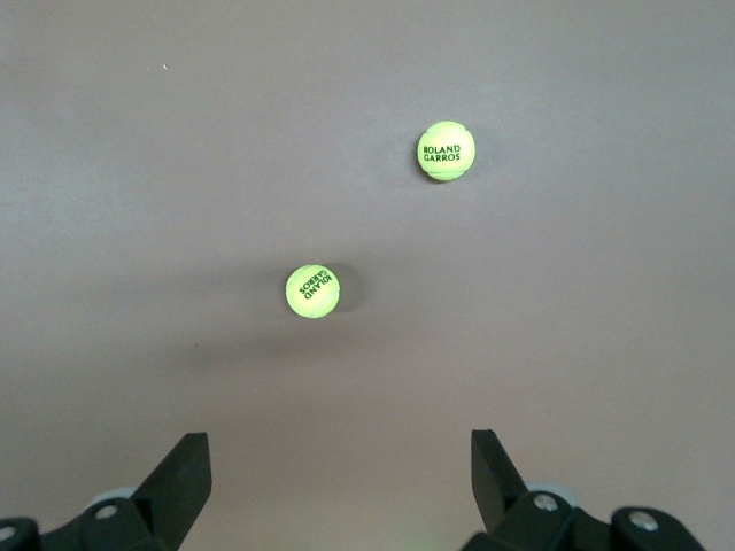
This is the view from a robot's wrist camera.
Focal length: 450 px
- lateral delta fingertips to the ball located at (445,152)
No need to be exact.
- Measured sideways from the fingers, the position of the ball located at (445,152) is 4 inches to the right.
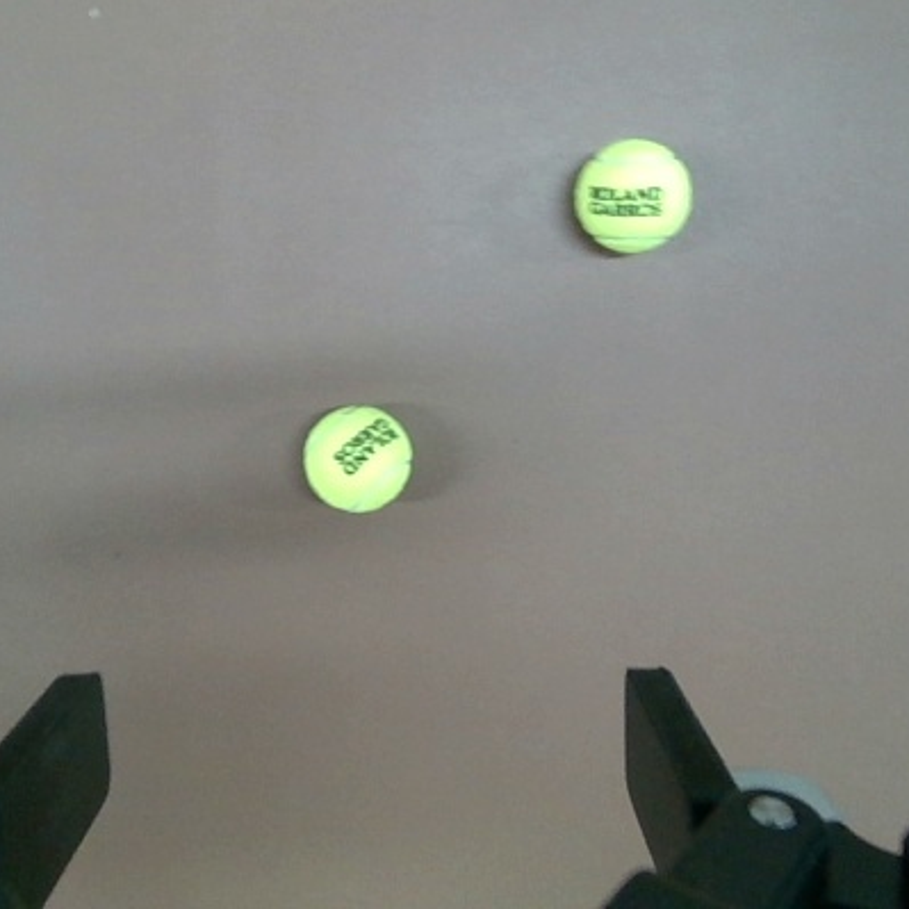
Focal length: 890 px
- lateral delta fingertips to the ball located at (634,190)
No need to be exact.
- Measured sideways from the fingers, the position of the ball located at (634,190) is 5 inches to the right.
